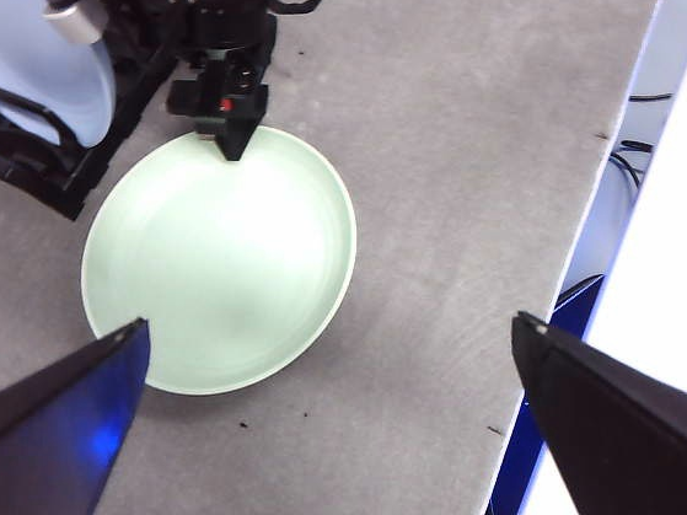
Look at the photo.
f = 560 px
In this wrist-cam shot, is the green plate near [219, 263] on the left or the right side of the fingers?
left
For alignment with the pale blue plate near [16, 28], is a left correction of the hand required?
Yes.
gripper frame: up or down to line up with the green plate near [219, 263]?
down
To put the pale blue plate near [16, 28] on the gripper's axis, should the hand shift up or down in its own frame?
up
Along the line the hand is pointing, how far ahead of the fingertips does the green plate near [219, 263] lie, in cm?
26.2
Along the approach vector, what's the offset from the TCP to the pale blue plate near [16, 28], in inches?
13.2
